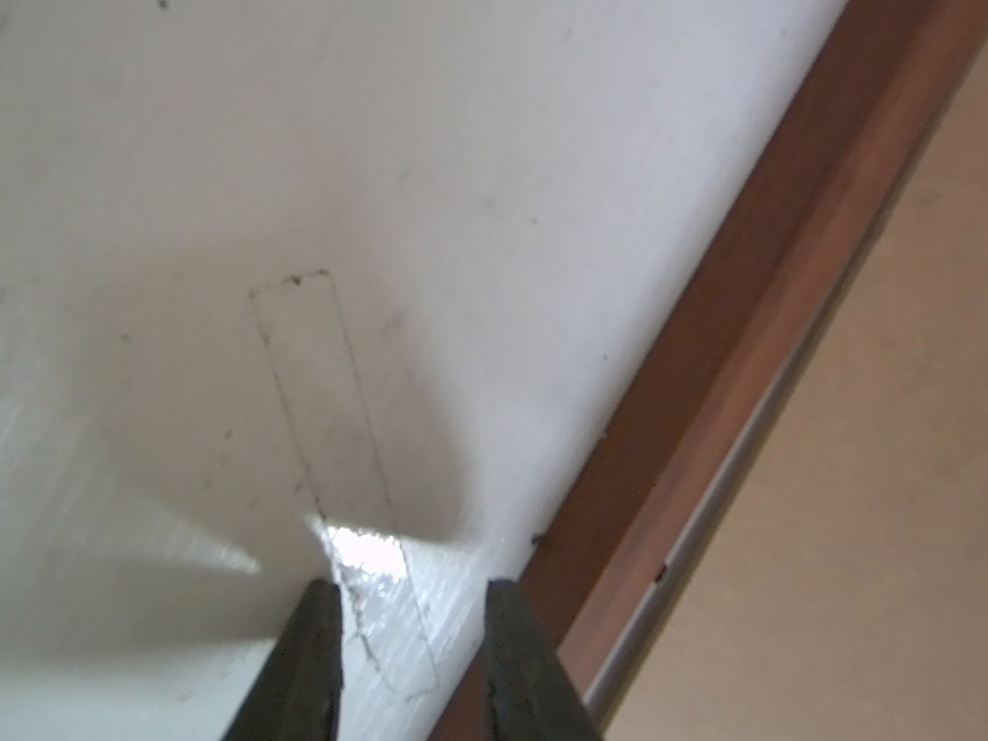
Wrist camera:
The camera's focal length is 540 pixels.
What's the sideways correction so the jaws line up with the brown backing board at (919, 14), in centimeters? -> 9.9 centimetres to the right
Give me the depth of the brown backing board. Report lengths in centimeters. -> 10.3 centimetres
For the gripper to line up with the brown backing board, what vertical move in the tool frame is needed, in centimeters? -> 8.8 centimetres up
